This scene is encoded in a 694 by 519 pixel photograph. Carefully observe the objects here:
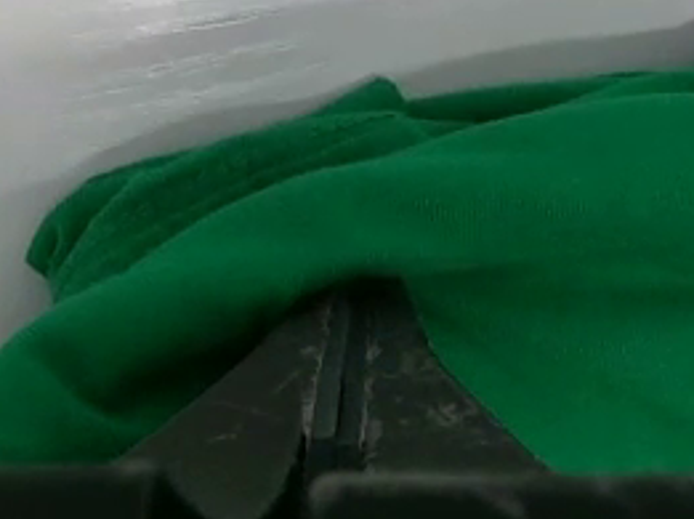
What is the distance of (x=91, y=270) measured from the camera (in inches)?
5.29

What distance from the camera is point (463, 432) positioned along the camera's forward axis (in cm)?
8.8

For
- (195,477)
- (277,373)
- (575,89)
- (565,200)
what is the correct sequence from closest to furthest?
(195,477) → (277,373) → (565,200) → (575,89)

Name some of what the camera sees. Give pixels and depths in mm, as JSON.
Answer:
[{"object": "green cloth", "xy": [663, 262], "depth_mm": 151}]

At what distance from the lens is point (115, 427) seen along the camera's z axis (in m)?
0.12

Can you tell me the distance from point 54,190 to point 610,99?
0.08 metres

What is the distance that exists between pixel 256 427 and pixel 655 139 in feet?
0.26

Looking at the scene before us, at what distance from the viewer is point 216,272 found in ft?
0.39

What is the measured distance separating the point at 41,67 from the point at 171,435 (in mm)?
61

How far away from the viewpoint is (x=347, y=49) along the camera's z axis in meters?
0.15

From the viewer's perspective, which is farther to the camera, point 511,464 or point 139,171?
point 139,171

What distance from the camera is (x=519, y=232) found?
134 millimetres

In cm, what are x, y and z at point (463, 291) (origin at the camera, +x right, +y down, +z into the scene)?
(1.6, 0.4, 14.2)

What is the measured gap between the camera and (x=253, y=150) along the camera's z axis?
0.462 feet

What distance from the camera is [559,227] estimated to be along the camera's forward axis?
0.14m

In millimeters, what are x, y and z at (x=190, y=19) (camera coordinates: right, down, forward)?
(-21, -32, 136)
